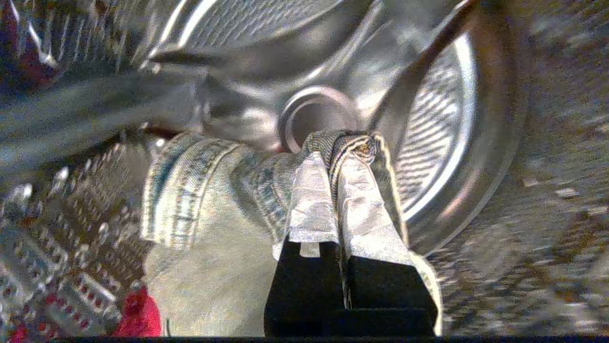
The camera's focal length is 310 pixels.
The photo places point [475, 256] at a depth of 39cm.
